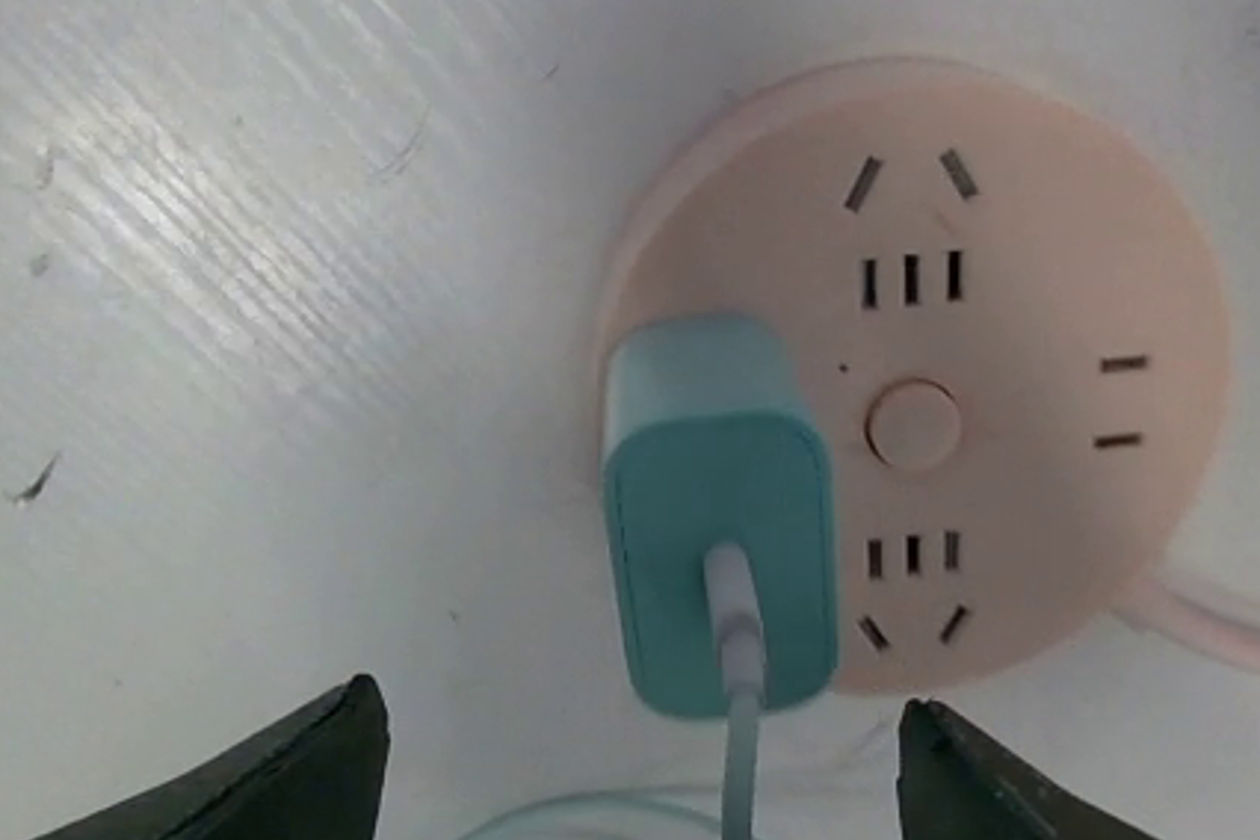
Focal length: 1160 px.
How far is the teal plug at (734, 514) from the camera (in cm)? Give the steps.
Actual size: about 2.7 cm
Edges: (606, 525), (833, 506)
Apparent size = sqrt((833 - 606)^2 + (525 - 506)^2) = 228 px
Depth = focal length * actual size / apparent size = 1160 * 2.7 / 228 = 13.7 cm
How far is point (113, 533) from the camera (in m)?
0.21
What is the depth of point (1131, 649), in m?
0.23
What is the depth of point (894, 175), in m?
0.16
